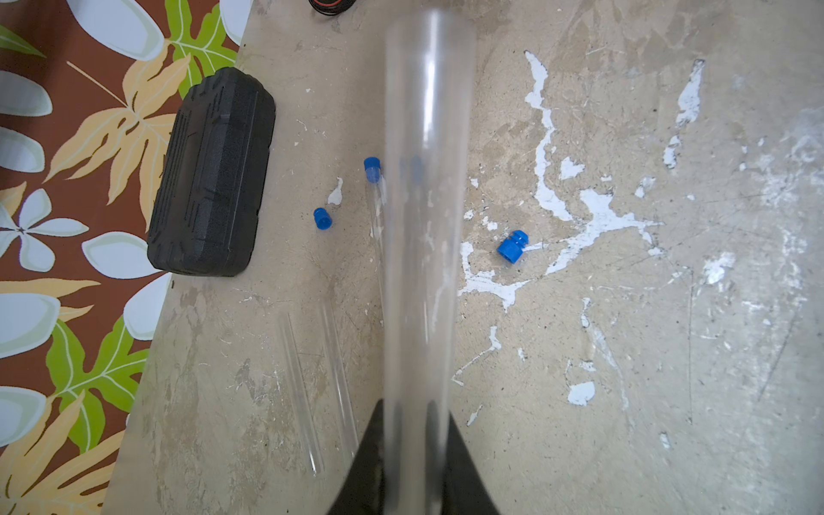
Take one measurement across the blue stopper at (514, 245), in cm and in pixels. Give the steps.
Physical size ≈ 2.2 cm
Endpoints: (504, 258), (525, 233)
Size in pixels = √((525 - 504)² + (258 - 233)²) = 33 px
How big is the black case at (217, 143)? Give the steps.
Physical size ≈ 24.2 cm
Endpoints: (194, 275), (231, 67)
Size in pixels = √((231 - 194)² + (275 - 67)²) = 211 px
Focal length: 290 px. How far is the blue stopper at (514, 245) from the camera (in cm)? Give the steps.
Distance = focal length · physical size / size in pixels = 290 · 2.2 / 33 = 19.3 cm
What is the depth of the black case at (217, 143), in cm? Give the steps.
Distance = focal length · physical size / size in pixels = 290 · 24.2 / 211 = 33.3 cm
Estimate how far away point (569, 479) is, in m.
0.175
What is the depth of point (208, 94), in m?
0.371
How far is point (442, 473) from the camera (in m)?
0.065
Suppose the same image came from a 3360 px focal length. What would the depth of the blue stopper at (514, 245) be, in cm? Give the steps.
Distance = focal length · physical size / size in pixels = 3360 · 2.2 / 33 = 224.0 cm
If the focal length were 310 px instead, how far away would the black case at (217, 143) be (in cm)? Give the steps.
Distance = focal length · physical size / size in pixels = 310 · 24.2 / 211 = 35.6 cm
